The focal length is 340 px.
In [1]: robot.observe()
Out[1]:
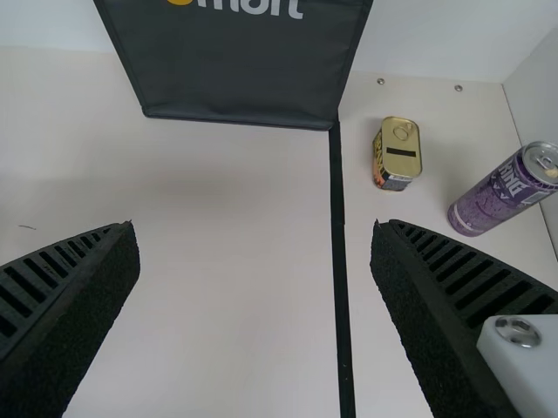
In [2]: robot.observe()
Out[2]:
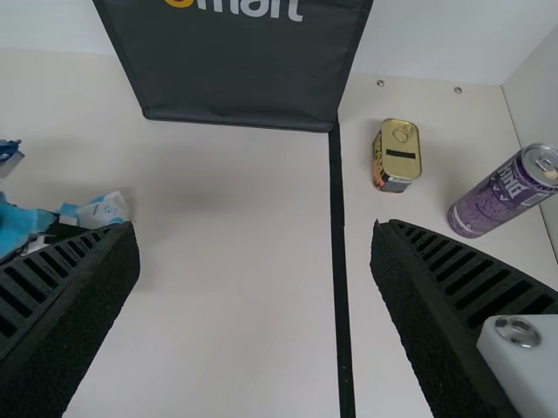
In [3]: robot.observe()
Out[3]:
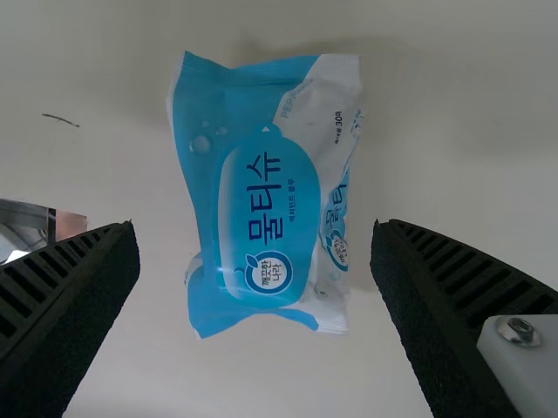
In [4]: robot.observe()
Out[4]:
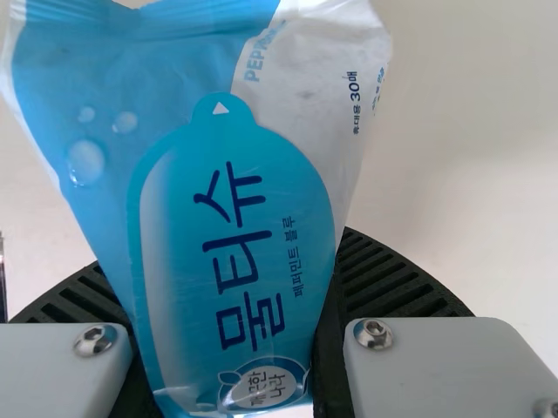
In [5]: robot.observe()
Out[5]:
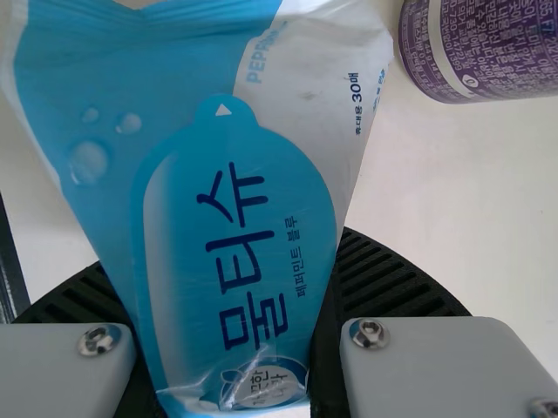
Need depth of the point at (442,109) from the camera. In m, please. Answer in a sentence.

I'd estimate 0.15m.

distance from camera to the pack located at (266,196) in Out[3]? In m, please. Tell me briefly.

About 0.14m from the camera.

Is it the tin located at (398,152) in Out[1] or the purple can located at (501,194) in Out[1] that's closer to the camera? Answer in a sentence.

It looks like the purple can is nearer.

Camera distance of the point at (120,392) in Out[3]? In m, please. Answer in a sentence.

It's 0.24m away.

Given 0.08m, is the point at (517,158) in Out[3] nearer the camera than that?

no

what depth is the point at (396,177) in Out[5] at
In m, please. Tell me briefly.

Looks like 0.15m.

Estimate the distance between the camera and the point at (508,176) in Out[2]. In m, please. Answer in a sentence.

Its depth is about 0.38m.

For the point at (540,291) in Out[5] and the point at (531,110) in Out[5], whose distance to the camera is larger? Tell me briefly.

the point at (540,291) in Out[5]

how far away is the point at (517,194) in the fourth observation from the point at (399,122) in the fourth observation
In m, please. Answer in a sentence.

They're about 0.08m apart.

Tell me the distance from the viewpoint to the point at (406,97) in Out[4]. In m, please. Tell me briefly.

Somewhere near 0.16m.

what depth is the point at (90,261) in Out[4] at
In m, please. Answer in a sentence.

I'd say 0.18m.

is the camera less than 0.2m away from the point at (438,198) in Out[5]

yes

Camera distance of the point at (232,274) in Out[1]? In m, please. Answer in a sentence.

That's 0.44m.

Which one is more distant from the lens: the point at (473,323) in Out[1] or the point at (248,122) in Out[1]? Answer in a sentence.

That would be the point at (248,122) in Out[1].

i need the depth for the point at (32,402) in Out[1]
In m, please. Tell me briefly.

0.06m or so.

